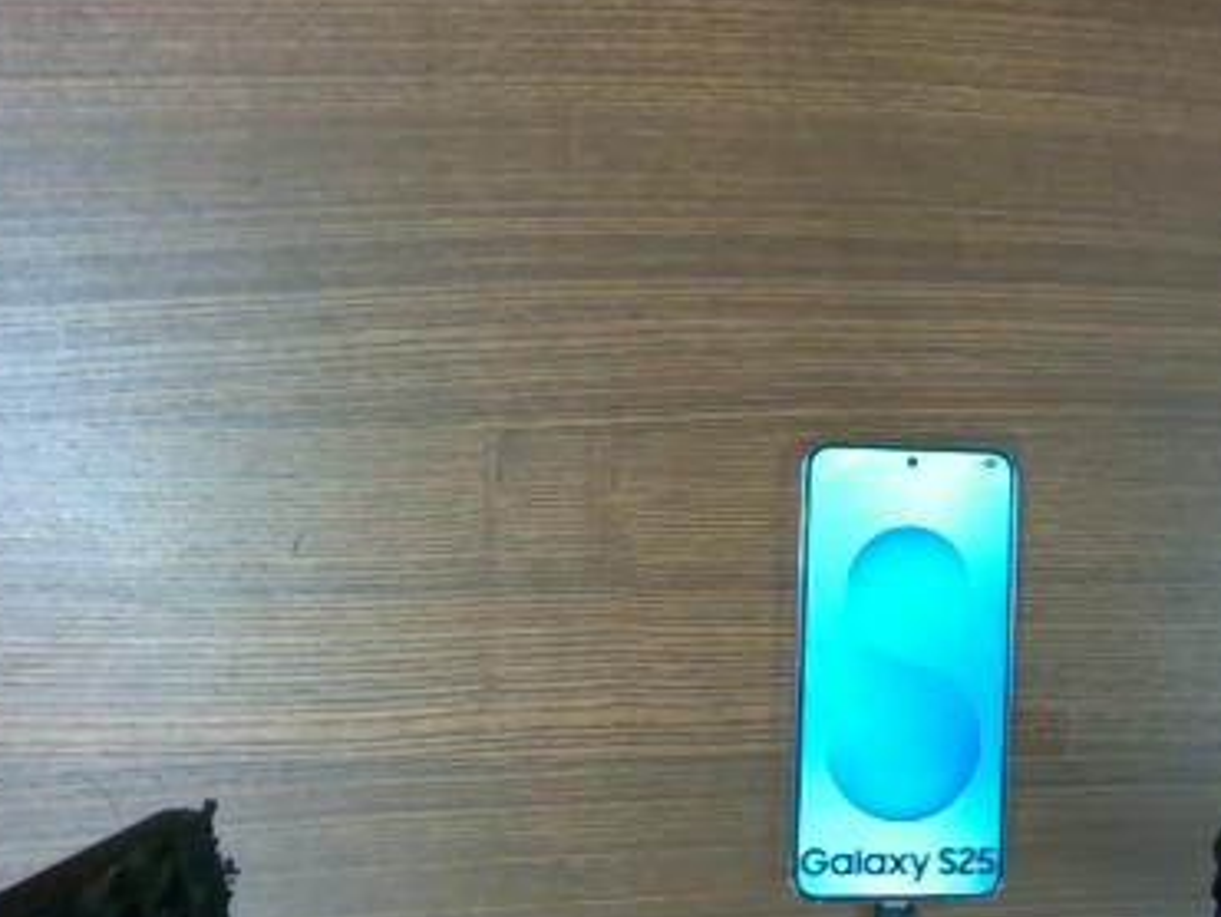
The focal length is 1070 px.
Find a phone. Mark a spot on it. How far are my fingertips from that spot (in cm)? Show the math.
Where the fingertips would meet: pixel (733, 876), depth ≈ 9.5 cm
Phone: pixel (909, 509), depth ≈ 34.7 cm
Forward = object depth - fingertip depth = 34.7 - 9.5 = 25.2 cm
Right of the fingertips ≈ 5.4 cm
Down from the fingertips ≈ -3.0 cm
Straight-line distance = √(forward² + right² + down²) = √(25.2² + 5.4² + (-3.0)²) = 25.9 cm
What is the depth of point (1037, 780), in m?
0.359
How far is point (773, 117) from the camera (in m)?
0.352
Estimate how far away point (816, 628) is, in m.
0.345
